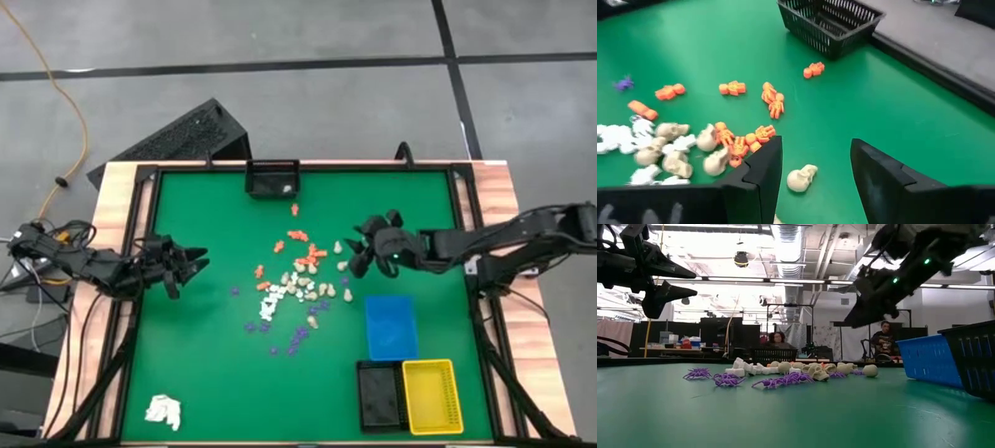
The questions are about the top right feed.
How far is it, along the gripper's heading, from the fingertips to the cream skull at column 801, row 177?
6.4 cm.
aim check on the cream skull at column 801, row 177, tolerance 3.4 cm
No.
